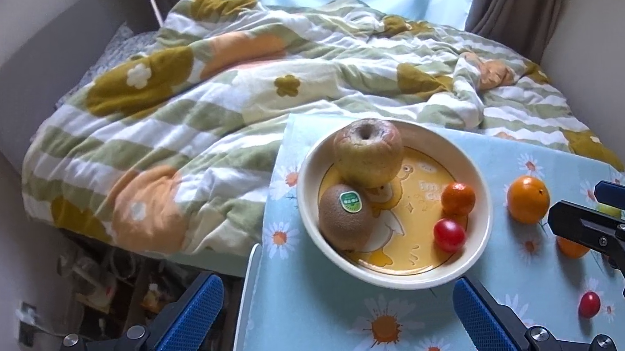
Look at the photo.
If a scanner swept across the photo starting from its left edge, which would it reach first, the red tomato @ (449, 236) or the kiwi?
the kiwi

To slide the cream bowl @ (479, 231) away from the centre of the photo, which side of it should I push, right or left?
left

Seen from behind a backlit sign showing this photo, does the kiwi appear to the left or right of the small mandarin @ (458, 199)?
right

Should the operator aim the camera further left or right to frame the small mandarin @ (458, 199) in the middle?
right

If I poke the cream bowl @ (479, 231) on its right side, will it slide toward the centre of the photo?
yes

